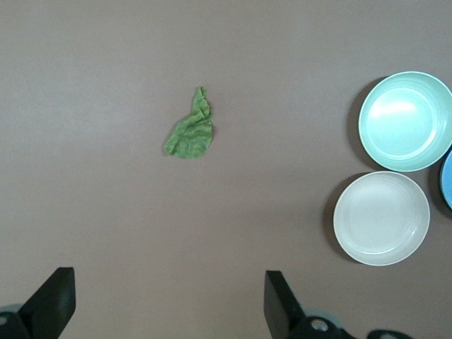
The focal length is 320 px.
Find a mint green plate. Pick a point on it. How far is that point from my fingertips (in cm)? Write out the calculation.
Where the fingertips would meet: at (170, 286), depth: about 16.4 cm
Mint green plate: at (407, 112), depth: about 65.3 cm
Ahead = object depth - fingertip depth = 65.3 - 16.4 = 48.9 cm
Right of the fingertips: about 45.3 cm
Down from the fingertips: about -16.7 cm
Distance = sqrt(ahead^2 + right^2 + down^2) = sqrt(48.9^2 + 45.3^2 + (-16.7)^2) = 68.7 cm
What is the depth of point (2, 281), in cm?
69.0
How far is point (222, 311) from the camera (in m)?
0.697
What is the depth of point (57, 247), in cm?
68.4
